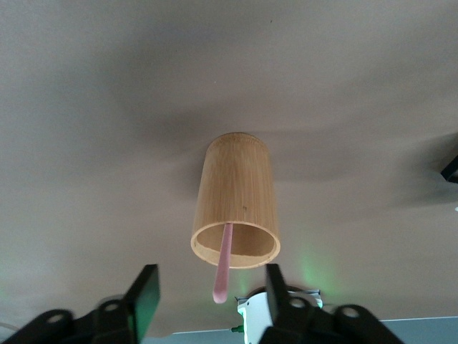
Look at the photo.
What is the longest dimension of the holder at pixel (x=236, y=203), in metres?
0.150 m
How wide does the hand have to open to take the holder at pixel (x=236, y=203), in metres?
0.081 m
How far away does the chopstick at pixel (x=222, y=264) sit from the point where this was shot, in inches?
7.7 in
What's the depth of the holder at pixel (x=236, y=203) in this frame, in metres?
0.249 m
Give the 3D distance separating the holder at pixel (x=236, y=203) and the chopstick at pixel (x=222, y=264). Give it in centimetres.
6.6 cm
